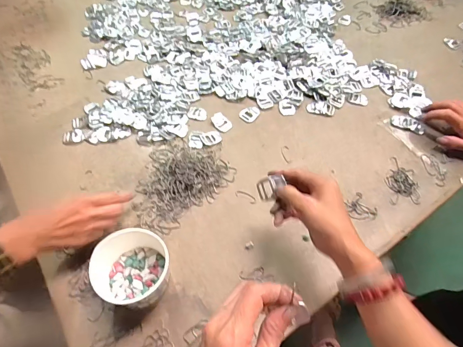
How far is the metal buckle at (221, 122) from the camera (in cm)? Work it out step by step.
Opposite edges: (214, 114), (230, 129)
Physical size ≈ 4.3 cm
Apparent size = √((230 - 214)² + (129 - 114)²) = 22 px
Focal length ≈ 320 px
Distance = focal length · physical size / apparent size = 320 · 4.3 / 22 = 62.5 cm
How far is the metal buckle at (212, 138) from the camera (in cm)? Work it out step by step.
Opposite edges: (200, 138), (221, 138)
Physical size ≈ 4.0 cm
Apparent size = 221 - 200 = 21 px
Distance = focal length · physical size / apparent size = 320 · 4.0 / 21 = 61.0 cm
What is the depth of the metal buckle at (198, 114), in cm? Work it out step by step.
Opposite edges: (187, 113), (207, 116)
Physical size ≈ 4.0 cm
Apparent size = √((207 - 187)² + (116 - 113)²) = 20 px
Distance = focal length · physical size / apparent size = 320 · 4.0 / 20 = 64.0 cm
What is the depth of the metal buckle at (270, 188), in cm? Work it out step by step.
Opposite edges: (256, 184), (286, 184)
Physical size ≈ 4.0 cm
Apparent size = 286 - 256 = 30 px
Distance = focal length · physical size / apparent size = 320 · 4.0 / 30 = 42.7 cm
